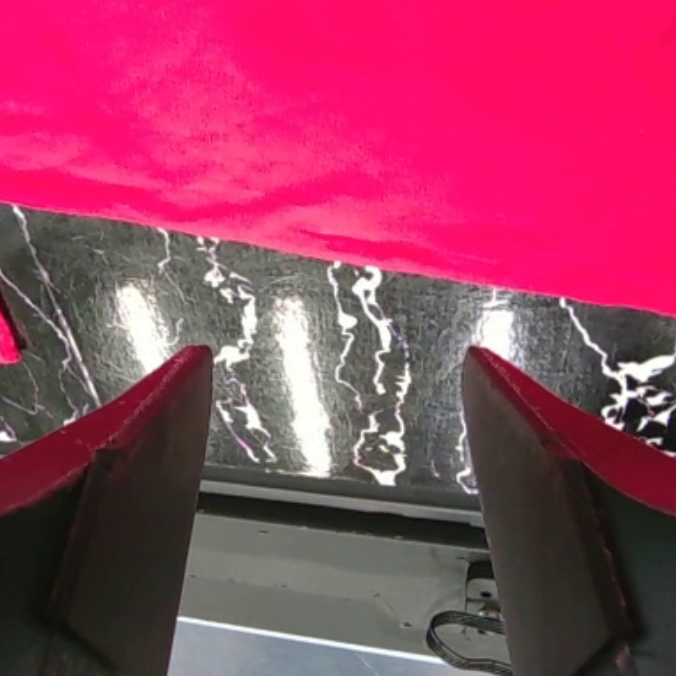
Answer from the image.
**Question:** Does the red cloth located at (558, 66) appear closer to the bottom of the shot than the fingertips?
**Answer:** no

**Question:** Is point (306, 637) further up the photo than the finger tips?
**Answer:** no

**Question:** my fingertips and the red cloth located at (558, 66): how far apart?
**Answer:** 10.6 cm

